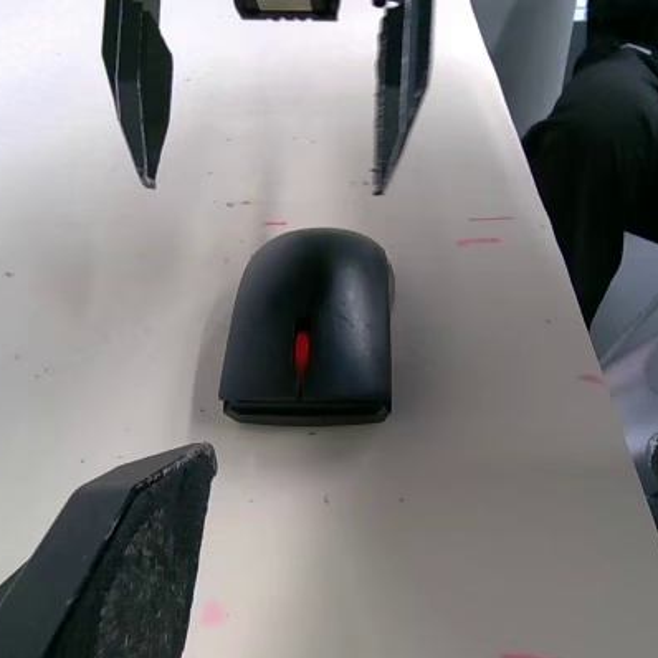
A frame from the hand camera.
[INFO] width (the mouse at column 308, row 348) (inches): 2.3
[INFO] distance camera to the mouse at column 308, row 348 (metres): 0.219
